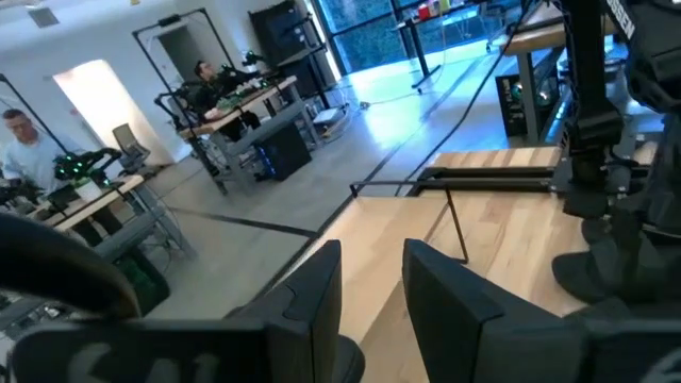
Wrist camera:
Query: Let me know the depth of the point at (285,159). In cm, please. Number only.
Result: 366.9
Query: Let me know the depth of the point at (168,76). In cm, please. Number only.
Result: 401.0
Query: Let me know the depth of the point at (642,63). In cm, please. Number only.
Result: 35.7
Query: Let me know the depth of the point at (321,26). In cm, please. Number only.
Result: 510.9
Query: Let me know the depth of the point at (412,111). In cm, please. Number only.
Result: 392.8
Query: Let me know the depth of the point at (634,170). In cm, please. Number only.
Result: 62.7
